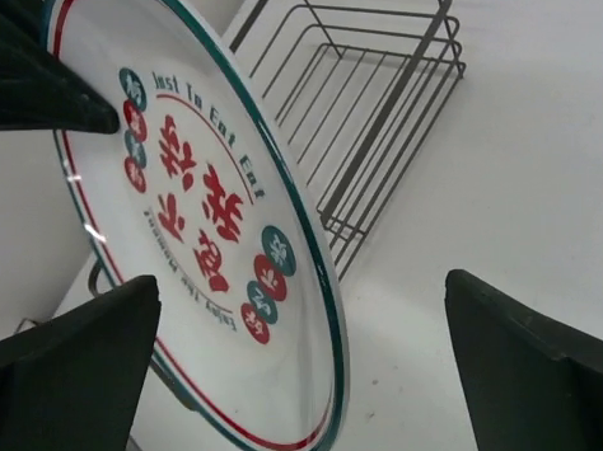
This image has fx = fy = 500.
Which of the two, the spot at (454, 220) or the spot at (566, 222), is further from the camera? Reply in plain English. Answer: The spot at (454, 220) is farther.
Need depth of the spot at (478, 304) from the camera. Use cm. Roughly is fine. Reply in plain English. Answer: 12 cm or so.
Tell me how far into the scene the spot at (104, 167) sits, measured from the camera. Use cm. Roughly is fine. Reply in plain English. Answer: The spot at (104, 167) sits about 24 cm away.
